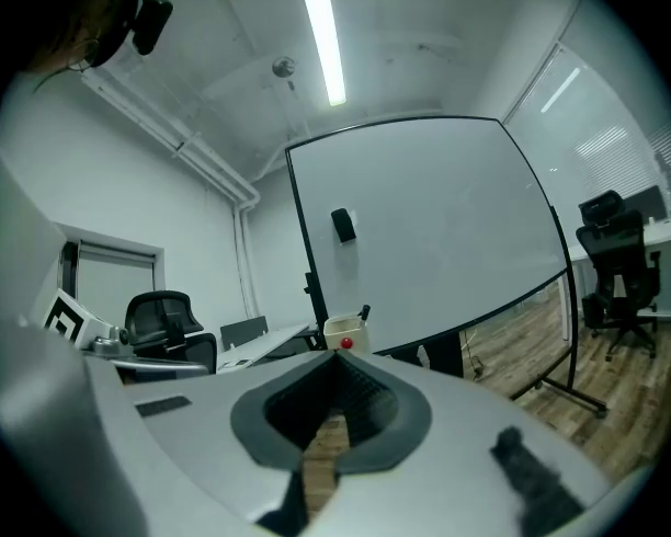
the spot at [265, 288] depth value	2397 mm.
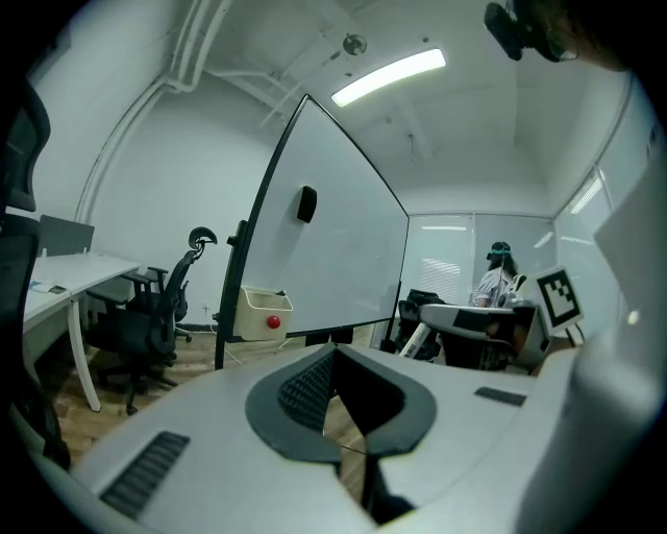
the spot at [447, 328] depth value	141 mm.
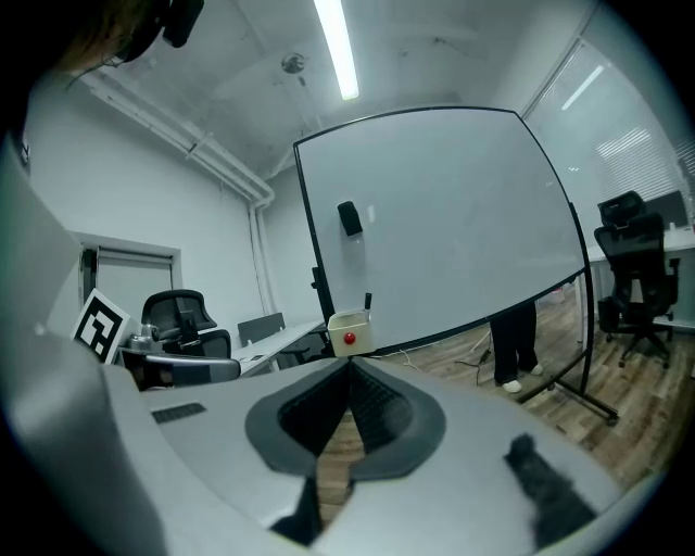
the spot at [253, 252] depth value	2233 mm.
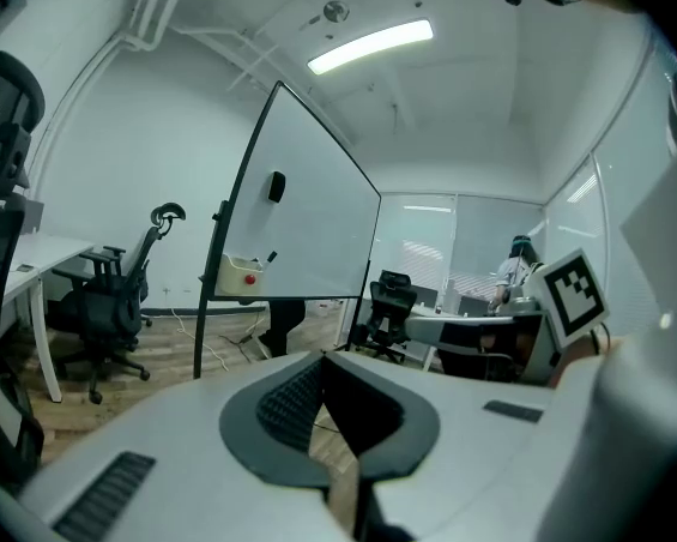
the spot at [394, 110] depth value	2263 mm.
